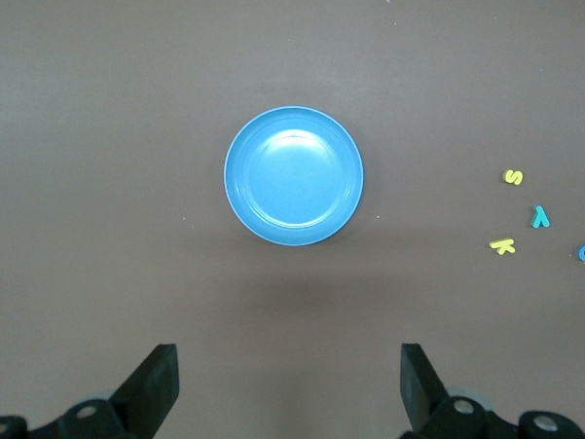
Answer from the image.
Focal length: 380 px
the round mid-blue plate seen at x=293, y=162 offset from the fingertips along pointing direction: 39.5 cm
vertical aim offset for the round mid-blue plate, gripper frame: up 9.7 cm
